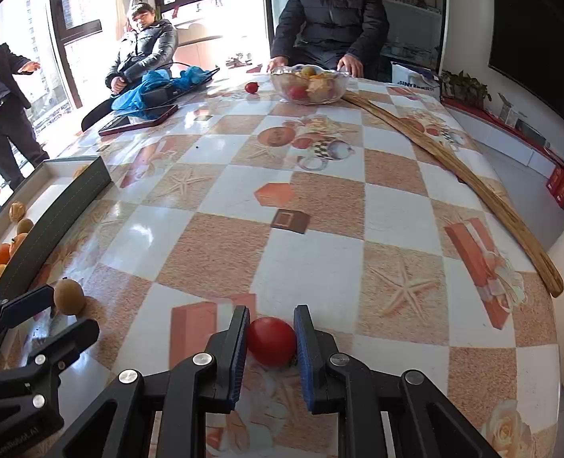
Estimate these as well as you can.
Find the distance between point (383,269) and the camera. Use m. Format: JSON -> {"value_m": 0.144}
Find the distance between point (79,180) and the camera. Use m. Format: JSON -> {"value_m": 0.185}
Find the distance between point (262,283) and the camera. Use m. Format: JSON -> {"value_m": 0.141}
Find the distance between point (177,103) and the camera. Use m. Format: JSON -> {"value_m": 0.399}
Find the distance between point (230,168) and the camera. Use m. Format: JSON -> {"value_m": 0.221}
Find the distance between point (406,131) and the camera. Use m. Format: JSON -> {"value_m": 0.264}
